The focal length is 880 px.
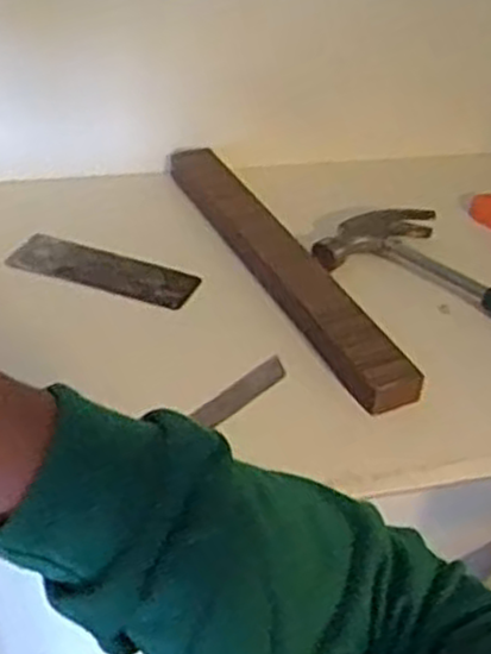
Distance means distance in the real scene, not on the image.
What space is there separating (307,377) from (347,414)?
0.04 meters

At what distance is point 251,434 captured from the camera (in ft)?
1.67

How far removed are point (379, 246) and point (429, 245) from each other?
47 millimetres

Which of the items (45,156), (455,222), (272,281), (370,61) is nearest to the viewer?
(272,281)

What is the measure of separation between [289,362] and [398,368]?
6.9 centimetres

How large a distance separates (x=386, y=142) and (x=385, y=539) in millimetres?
677

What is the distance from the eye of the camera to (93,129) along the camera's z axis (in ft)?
2.46

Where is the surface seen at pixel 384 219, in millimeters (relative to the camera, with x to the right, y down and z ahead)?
(103, -80, 639)

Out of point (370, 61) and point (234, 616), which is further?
point (370, 61)

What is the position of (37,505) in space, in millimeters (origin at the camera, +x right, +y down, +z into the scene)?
(-77, 67, 337)

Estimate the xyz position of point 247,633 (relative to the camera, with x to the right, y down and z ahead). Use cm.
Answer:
(0.1, 12.0, 35.0)

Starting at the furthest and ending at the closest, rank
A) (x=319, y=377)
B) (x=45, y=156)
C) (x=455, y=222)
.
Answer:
1. (x=45, y=156)
2. (x=455, y=222)
3. (x=319, y=377)

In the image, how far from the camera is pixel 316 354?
0.55 m

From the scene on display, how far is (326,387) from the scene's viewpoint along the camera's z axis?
0.53 metres

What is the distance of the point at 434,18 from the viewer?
790 mm

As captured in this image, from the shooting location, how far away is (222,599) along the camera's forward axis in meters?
0.34

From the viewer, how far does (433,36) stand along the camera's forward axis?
808mm

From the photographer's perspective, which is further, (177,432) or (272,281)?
(272,281)

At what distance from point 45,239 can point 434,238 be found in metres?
0.29

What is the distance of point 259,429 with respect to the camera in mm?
510

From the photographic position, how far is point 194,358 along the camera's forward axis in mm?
561

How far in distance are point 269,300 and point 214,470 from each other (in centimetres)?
24.3

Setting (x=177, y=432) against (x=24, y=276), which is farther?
(x=24, y=276)
